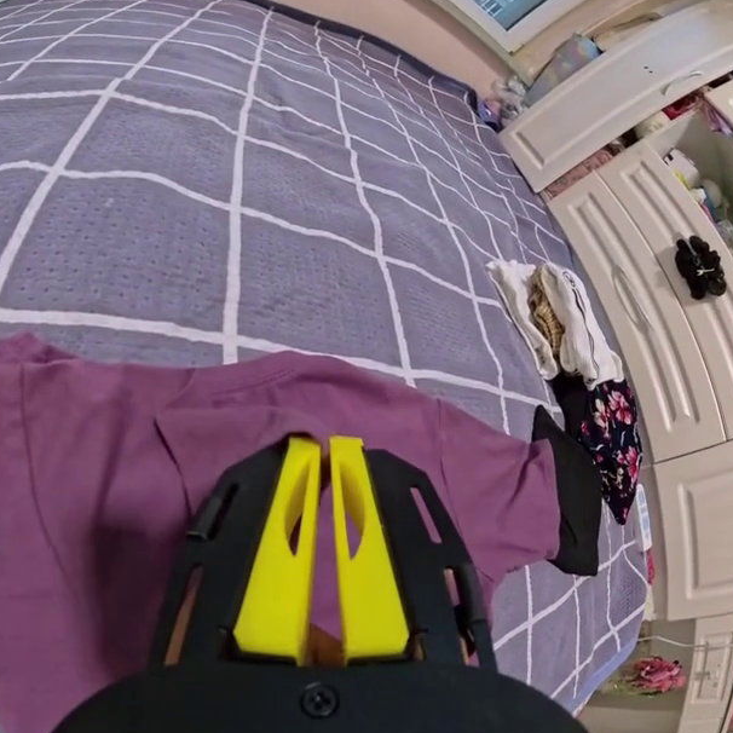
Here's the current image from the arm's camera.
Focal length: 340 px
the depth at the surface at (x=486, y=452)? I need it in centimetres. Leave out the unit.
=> 38.7
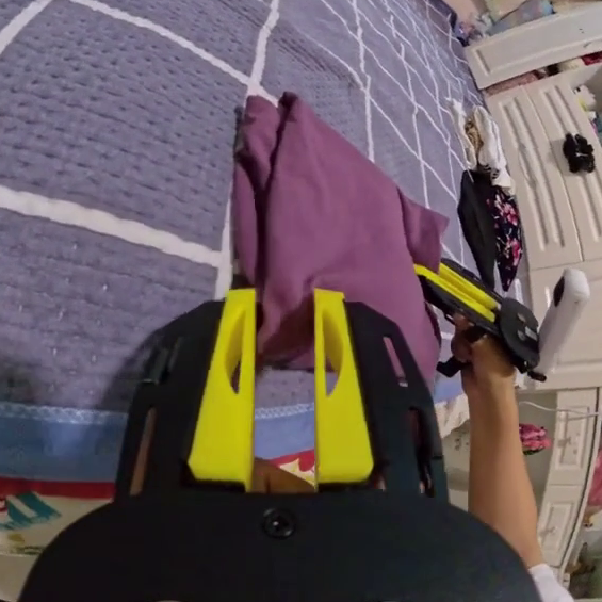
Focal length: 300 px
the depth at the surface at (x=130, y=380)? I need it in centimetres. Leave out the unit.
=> 13.0
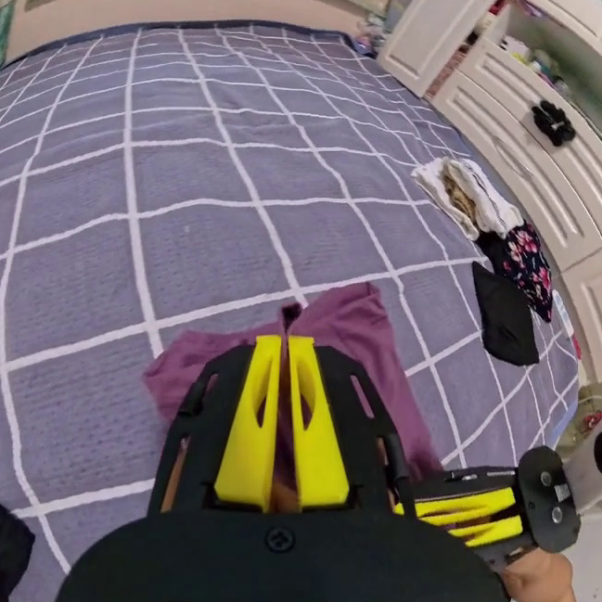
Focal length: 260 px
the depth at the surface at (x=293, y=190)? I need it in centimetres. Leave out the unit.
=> 43.6
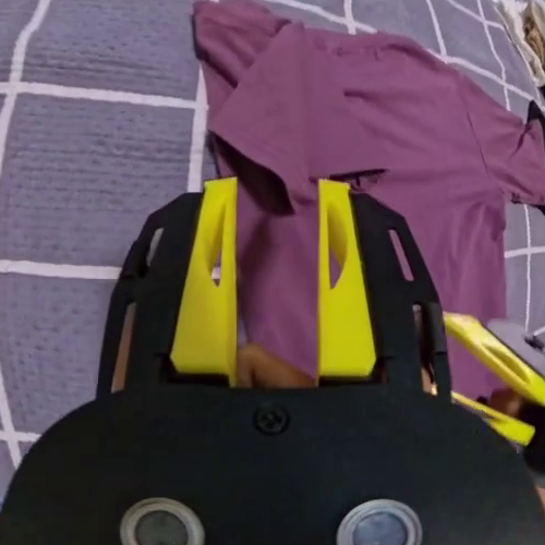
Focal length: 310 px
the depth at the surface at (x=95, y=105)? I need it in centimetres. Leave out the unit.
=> 21.7
